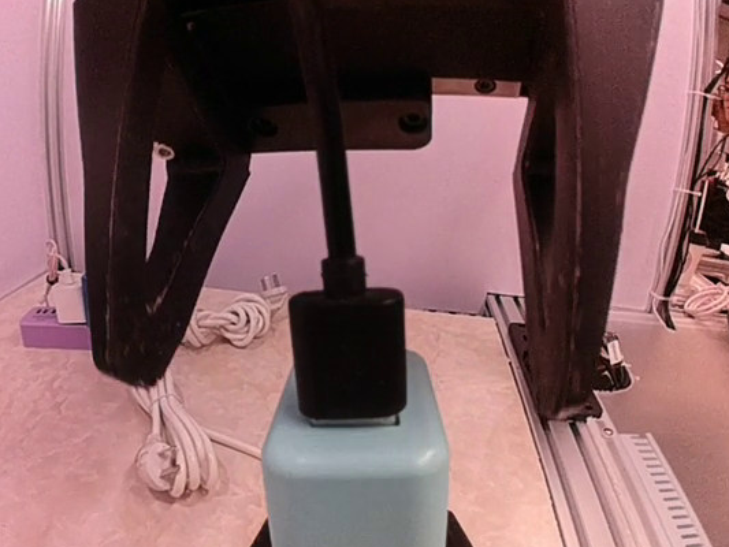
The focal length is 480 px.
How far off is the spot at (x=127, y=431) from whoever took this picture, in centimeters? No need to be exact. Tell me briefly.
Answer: About 37 cm.
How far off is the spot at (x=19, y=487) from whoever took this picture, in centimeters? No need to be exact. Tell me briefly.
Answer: About 28 cm.
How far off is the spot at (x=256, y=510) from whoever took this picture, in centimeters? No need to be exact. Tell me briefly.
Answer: About 31 cm.
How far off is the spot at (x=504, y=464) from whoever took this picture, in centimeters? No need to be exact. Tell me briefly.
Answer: About 37 cm.
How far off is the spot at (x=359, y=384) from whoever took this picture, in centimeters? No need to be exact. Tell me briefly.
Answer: About 7 cm.
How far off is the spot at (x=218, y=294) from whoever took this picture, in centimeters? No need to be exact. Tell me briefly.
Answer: About 66 cm.
